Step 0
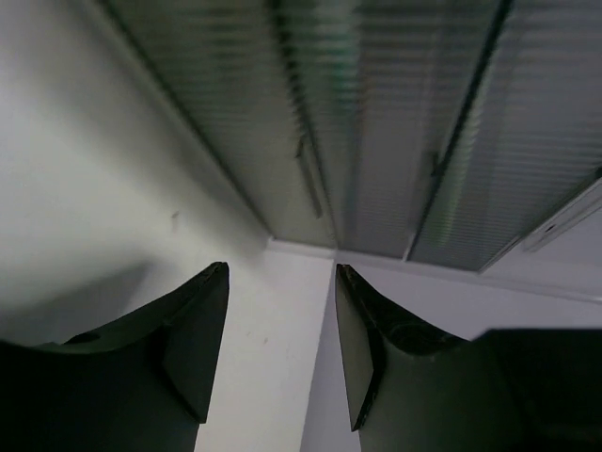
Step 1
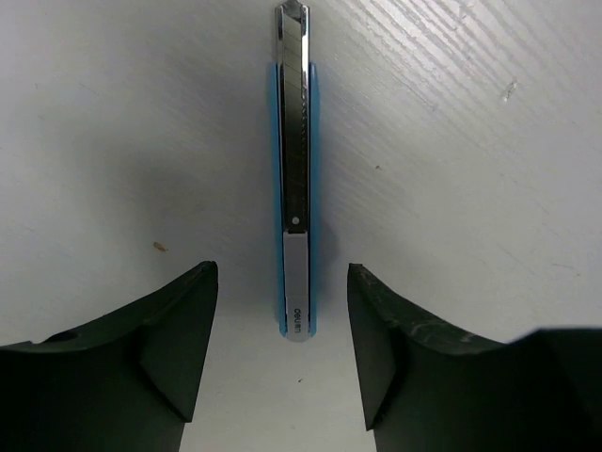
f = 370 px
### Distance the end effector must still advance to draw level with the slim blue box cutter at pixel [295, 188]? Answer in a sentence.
Depth-wise, along the approach, the slim blue box cutter at pixel [295, 188] lies in front of the fingers by 1.9 centimetres.

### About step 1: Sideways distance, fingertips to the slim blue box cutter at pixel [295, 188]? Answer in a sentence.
The lateral move that lines the hand up with the slim blue box cutter at pixel [295, 188] is 0.6 centimetres to the right.

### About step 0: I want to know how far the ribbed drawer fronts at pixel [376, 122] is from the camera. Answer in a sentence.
Seen from the camera, the ribbed drawer fronts at pixel [376, 122] lie at a depth of 12.5 centimetres.

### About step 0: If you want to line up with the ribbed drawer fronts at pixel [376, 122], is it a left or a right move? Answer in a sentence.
Relative to my fingers, the ribbed drawer fronts at pixel [376, 122] are on my right.

